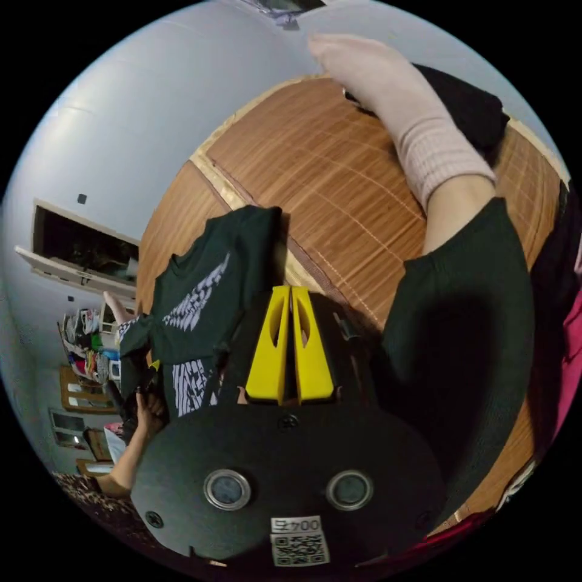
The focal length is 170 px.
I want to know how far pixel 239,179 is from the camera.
37.4 cm.
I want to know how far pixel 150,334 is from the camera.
48.7 cm.
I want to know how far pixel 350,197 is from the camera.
21.5 cm.
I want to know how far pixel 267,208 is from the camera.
27.0 cm.
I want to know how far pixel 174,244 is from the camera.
53.3 cm.
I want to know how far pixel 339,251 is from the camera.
21.0 cm.
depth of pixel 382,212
Somewhere near 19.2 cm.
